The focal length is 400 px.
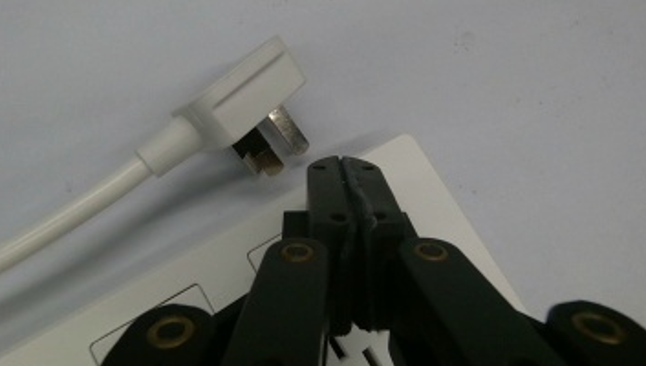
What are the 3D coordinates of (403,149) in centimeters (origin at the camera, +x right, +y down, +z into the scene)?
(2.5, -1.0, 12.4)

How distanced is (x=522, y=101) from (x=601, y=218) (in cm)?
5.6

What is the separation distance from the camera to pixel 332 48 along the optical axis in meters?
0.157

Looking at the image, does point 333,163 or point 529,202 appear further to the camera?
point 529,202

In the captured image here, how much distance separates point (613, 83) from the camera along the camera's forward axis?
179 mm

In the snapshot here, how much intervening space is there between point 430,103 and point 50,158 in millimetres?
138

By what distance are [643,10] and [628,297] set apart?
13.7 centimetres

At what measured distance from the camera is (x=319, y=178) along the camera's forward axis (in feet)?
0.312

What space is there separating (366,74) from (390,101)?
0.014 metres

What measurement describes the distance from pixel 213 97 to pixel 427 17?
4.24 inches

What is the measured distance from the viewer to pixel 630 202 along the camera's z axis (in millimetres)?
166

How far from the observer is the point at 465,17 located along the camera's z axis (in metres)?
0.172

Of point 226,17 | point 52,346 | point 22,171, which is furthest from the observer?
point 226,17

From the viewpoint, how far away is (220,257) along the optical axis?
10.6 cm

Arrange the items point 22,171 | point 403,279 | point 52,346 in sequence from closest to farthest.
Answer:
point 403,279 < point 52,346 < point 22,171

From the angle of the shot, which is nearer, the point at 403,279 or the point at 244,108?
the point at 403,279

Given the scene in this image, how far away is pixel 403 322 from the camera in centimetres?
7.4

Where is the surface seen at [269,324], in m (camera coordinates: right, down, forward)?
(-0.008, 0.020, 0.057)

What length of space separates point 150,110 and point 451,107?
11.4cm

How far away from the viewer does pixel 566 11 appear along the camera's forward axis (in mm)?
184

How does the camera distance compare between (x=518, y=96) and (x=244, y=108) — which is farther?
(x=518, y=96)

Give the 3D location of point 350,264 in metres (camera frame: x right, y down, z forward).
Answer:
(0.006, 0.017, 0.081)

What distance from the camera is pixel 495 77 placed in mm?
168
